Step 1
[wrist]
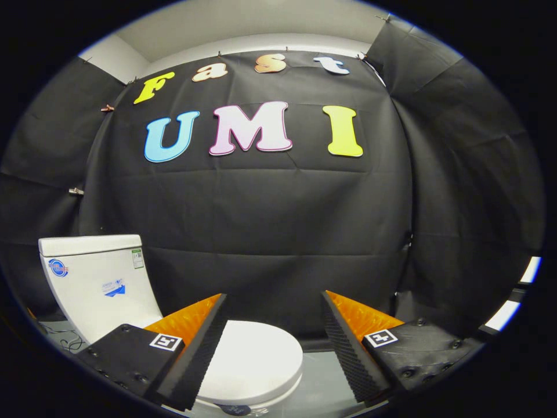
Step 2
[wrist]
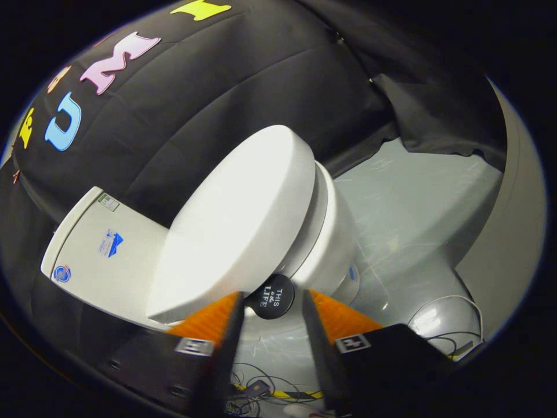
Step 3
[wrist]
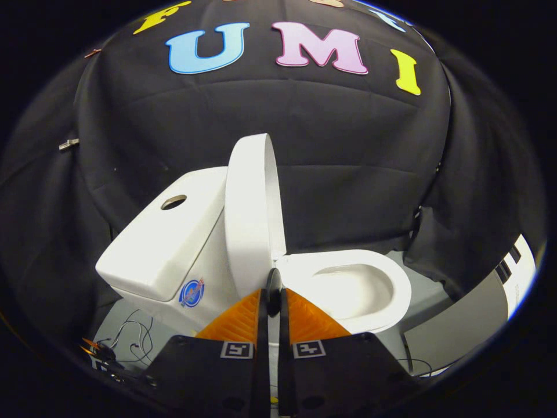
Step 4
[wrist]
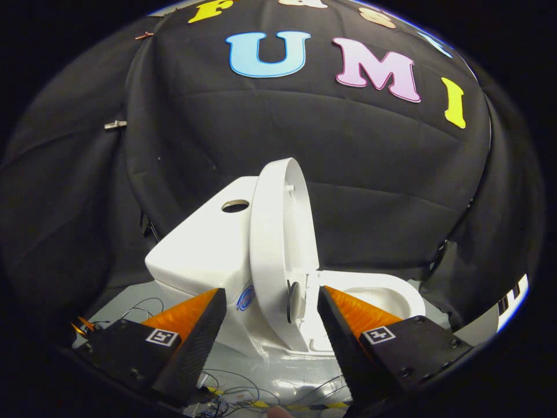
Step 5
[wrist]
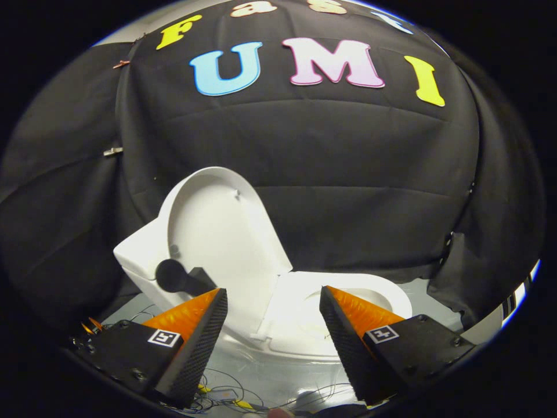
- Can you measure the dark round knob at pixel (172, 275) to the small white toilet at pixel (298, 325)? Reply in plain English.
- It's about 35.3cm.
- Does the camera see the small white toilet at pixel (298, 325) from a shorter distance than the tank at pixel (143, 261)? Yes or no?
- no
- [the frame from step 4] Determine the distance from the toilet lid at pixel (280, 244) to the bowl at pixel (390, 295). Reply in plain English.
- Looks like 57.4cm.
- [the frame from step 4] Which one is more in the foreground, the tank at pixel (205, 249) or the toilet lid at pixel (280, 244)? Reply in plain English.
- The toilet lid is nearer.
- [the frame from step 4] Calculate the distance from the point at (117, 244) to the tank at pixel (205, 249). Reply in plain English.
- Best guess: 95.3cm.
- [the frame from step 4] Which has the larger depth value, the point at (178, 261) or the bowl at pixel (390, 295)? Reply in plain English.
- That's the bowl at pixel (390, 295).
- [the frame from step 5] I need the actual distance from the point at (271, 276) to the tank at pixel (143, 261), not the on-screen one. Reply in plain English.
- Approximately 38.4cm.
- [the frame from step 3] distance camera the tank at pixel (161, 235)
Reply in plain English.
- I'd estimate 19.8cm.
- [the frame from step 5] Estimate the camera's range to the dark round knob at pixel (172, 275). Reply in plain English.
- It's roughly 18.1cm from the lens.
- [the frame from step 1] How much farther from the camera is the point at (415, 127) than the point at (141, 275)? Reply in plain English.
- 17.0cm.
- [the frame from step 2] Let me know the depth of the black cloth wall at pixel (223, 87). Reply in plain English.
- Roughly 51.7cm.
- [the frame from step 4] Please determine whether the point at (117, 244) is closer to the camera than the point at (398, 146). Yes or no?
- no
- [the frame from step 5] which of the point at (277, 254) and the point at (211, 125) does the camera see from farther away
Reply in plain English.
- The point at (211, 125) is further.
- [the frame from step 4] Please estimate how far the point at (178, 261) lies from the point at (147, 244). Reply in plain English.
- Just about 95.9cm.
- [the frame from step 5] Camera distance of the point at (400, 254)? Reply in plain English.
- Somewhere near 82.0cm.
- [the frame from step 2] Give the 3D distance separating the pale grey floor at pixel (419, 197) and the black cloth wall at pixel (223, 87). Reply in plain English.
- Roughly 87.5cm.
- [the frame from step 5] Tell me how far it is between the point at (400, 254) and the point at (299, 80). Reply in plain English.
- They're about 103.8cm apart.
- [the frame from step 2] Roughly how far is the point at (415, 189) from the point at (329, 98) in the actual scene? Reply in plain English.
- My estimate is 56.1cm.
